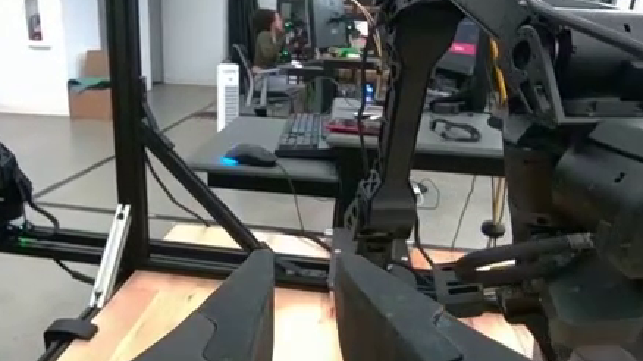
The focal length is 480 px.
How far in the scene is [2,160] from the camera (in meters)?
0.658

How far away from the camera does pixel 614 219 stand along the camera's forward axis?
0.265m

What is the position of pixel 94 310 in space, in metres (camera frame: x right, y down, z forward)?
(-0.298, 0.171, 0.591)

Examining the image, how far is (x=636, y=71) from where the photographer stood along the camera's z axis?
1.034ft

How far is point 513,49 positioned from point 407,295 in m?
0.292

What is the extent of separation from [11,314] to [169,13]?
4.245 meters

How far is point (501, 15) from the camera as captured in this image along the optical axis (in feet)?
1.216

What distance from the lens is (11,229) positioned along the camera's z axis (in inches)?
28.06

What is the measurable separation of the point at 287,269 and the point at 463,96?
2.873 feet

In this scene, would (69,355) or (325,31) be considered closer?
(69,355)

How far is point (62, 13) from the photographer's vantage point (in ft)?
14.345

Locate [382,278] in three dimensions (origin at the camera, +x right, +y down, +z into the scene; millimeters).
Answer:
(11, 18, 91)

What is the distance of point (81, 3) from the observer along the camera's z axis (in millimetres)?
4616

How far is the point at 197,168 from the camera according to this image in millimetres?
998

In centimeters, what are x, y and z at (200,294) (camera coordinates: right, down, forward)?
(-17.1, 16.0, 65.3)

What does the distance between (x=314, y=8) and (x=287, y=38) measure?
46.9 centimetres

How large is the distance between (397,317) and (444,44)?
521 millimetres

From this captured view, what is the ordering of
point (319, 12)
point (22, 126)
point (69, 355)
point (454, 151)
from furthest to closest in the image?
1. point (22, 126)
2. point (319, 12)
3. point (454, 151)
4. point (69, 355)

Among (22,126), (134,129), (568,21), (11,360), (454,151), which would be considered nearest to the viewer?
(568,21)

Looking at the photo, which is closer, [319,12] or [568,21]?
[568,21]

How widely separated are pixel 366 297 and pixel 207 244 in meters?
0.708

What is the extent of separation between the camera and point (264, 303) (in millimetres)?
79
